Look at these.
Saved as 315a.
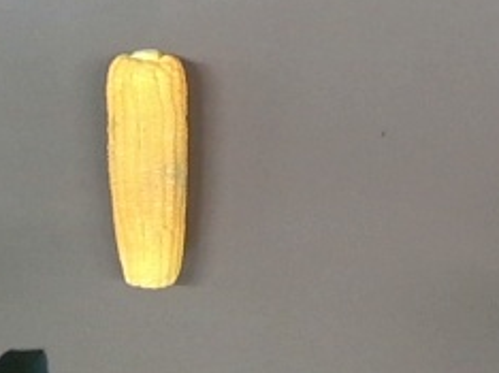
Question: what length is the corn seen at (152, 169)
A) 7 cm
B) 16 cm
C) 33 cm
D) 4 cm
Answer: B

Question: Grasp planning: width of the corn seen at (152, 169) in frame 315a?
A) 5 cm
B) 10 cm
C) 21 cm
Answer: A

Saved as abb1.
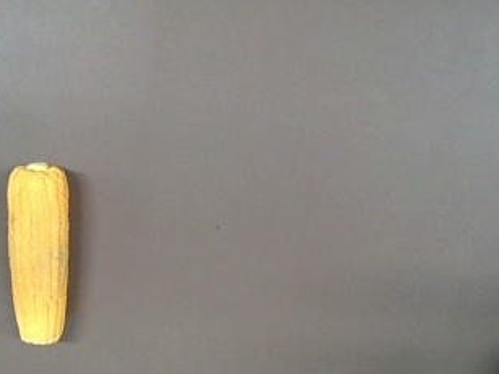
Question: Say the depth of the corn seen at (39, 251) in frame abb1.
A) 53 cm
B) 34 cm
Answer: A

